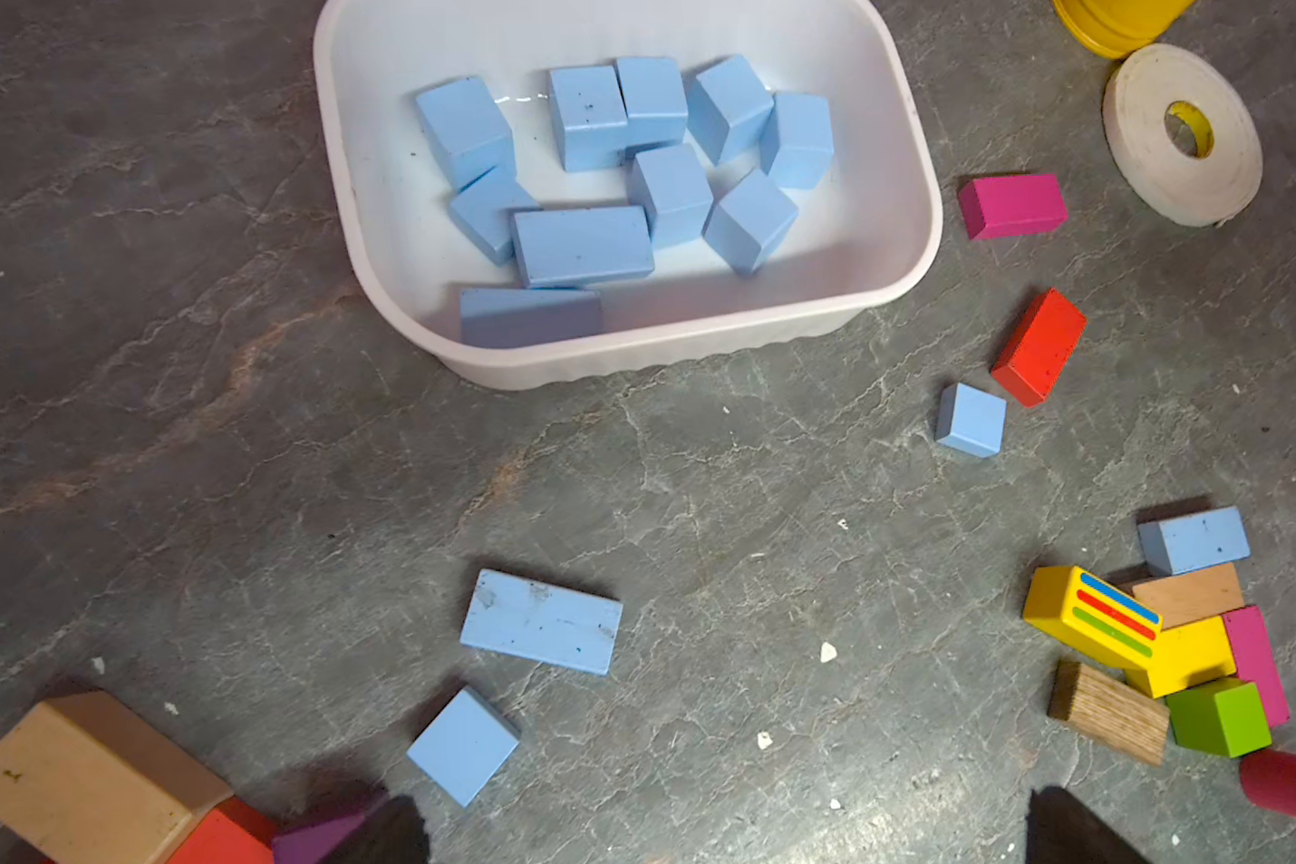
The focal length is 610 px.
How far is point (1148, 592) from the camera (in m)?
0.33
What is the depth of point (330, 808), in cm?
23.2
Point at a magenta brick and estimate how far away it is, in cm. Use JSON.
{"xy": [1009, 206], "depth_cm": 35.5}
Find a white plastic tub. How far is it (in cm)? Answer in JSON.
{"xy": [429, 17], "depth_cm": 25.2}
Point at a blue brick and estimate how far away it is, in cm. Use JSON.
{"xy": [465, 746], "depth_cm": 23.7}
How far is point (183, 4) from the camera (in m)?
0.28
